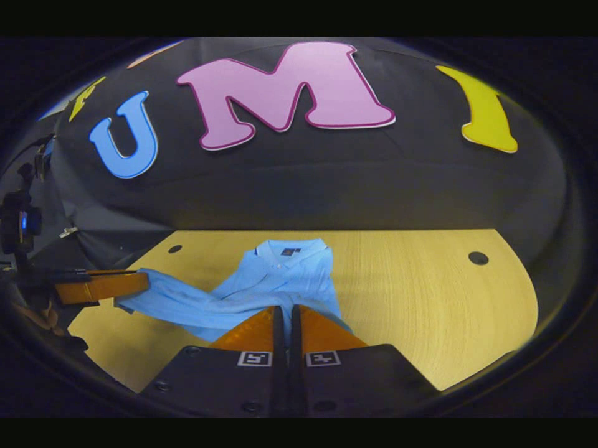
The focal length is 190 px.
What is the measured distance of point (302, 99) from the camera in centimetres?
25.2

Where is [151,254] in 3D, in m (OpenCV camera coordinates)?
(-0.594, 0.124, 0.570)

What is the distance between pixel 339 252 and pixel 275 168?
0.262 meters

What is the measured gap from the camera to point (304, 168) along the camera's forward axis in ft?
1.241

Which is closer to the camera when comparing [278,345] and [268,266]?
[278,345]

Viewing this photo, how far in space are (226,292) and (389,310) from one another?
0.324 metres

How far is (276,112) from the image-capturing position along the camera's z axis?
0.907 ft

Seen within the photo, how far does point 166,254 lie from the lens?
545mm

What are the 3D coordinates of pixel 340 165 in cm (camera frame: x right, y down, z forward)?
(8.5, -13.4, 35.8)

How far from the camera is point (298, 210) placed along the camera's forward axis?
0.481 m

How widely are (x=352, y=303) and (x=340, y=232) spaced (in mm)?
255

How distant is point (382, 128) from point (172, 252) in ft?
2.411

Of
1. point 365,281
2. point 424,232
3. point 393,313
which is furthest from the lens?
point 424,232

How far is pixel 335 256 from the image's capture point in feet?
1.397

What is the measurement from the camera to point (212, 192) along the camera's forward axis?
0.467 m

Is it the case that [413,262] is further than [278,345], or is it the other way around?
[413,262]

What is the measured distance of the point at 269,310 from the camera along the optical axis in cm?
12.7

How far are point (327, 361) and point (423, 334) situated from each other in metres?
0.269

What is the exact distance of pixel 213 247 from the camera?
21.27 inches

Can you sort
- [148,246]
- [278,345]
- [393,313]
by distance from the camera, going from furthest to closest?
[148,246]
[393,313]
[278,345]

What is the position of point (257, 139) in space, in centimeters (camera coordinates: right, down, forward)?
(-7.7, -19.3, 33.0)

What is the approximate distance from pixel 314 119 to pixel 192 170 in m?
0.328
